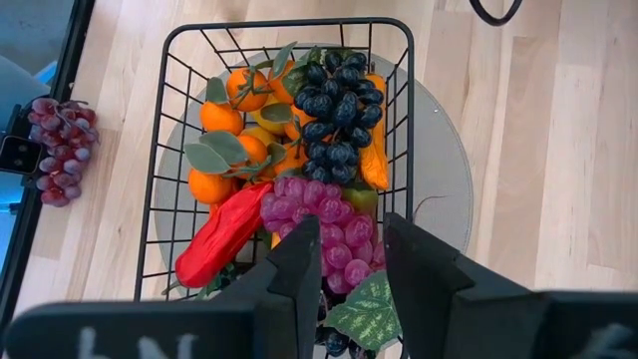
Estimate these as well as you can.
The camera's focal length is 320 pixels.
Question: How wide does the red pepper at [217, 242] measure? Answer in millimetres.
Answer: I'd estimate 40 millimetres.

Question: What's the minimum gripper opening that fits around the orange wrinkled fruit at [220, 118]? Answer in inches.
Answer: 1.0 inches wide.

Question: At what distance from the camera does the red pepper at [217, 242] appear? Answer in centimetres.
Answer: Approximately 29.5 centimetres.

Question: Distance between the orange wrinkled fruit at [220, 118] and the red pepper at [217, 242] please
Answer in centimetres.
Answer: About 11.8 centimetres, straight-line.

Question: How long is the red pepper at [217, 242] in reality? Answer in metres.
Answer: 0.122 metres.

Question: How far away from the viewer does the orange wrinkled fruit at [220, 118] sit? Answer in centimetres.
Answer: Roughly 31.0 centimetres from the viewpoint.

